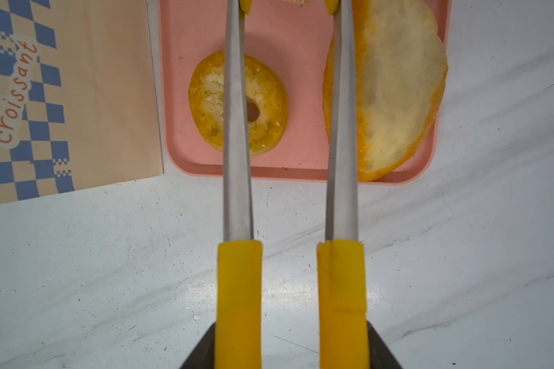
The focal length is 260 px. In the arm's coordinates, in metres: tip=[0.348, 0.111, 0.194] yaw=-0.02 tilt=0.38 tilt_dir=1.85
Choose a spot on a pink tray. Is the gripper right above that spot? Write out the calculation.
Pink tray: pixel (287, 31)
Where the gripper would land: (312, 223)
Error right in the image: about -0.028 m
Error up in the image: about 0.177 m
Image right, in the arm's axes = (cos(yaw), sin(yaw)) = (cos(-0.02), sin(-0.02)) = (1.000, -0.020)
Image up, in the arm's axes = (-sin(yaw), cos(yaw)) = (0.020, 1.000)
Move = error right * image right + error up * image up = -0.028 * (1.000, -0.020) + 0.177 * (0.020, 1.000) = (-0.024, 0.178) m
Target = tip + move = (0.348, 0.111) + (-0.024, 0.178) = (0.324, 0.289) m
Distance to move = sqrt((-0.024)^2 + 0.178^2) = 0.180 m
Lined up (within 0.02 m)? 0.180 >= 0.02, so no
